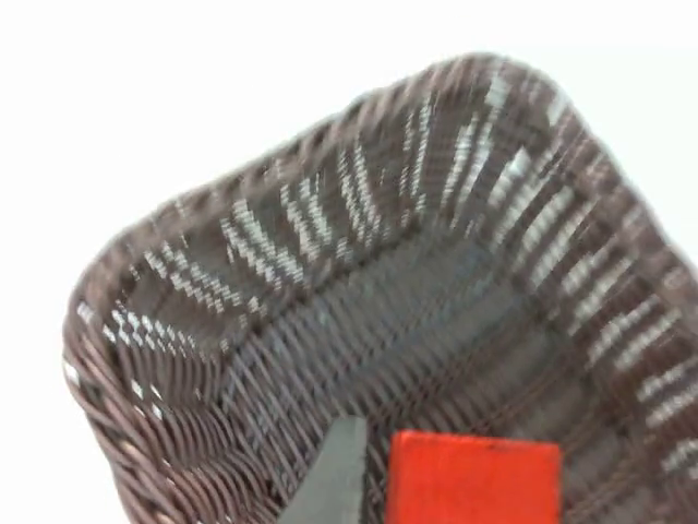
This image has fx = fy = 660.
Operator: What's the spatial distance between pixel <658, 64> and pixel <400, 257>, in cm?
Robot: 15.6 cm
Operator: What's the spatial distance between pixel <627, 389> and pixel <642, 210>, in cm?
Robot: 6.9 cm
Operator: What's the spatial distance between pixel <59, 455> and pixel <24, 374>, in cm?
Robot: 3.5 cm
